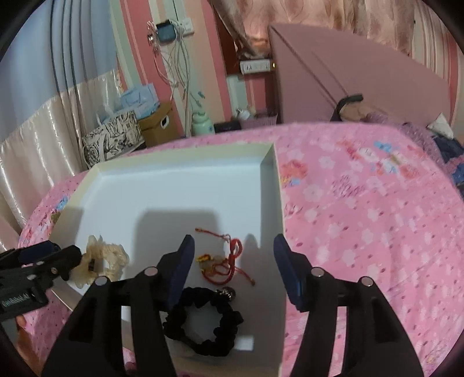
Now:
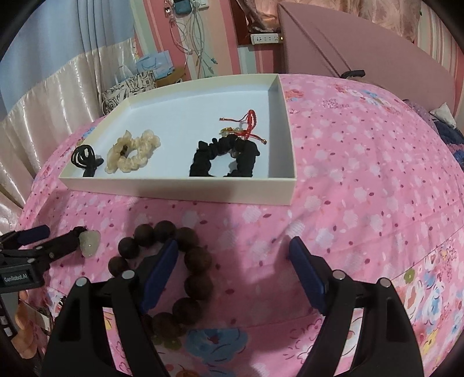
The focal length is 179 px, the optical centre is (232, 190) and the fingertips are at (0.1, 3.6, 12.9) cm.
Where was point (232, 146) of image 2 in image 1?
[210, 298]
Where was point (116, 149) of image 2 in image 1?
[85, 260]
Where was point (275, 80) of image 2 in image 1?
[270, 152]
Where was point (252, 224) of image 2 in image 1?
out of view
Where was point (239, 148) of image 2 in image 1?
[219, 306]
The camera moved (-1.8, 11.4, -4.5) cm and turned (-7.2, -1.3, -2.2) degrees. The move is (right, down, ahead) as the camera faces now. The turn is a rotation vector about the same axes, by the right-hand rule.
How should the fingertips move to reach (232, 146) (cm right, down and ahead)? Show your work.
Same point in image 1: (210, 298)
Lens distortion: too large to triangulate
Depth: about 17.3 cm
Right of the camera = (x - centre x) * depth / focal length = (232 - 232) * 17.3 / 179 = 0.0 cm
Down from the camera = (y - centre y) * depth / focal length = (146 - 190) * 17.3 / 179 = -4.3 cm
Offset = (right, down, depth) - fingertips = (0.0, -4.3, 17.3) - (0.1, 3.6, 12.9) = (-0.1, -7.9, 4.4) cm
Would the fingertips close on that exact spot? no
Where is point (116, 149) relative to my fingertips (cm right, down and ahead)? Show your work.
Same point in image 1: (85, 260)
Lens distortion: too large to triangulate
Depth: about 18.9 cm
Right of the camera: about -14.8 cm
Down from the camera: about -5.2 cm
Offset = (right, down, depth) - fingertips = (-14.8, -5.2, 18.9) - (0.1, 3.6, 12.9) = (-14.9, -8.8, 6.0) cm
Would the fingertips close on that exact spot? no
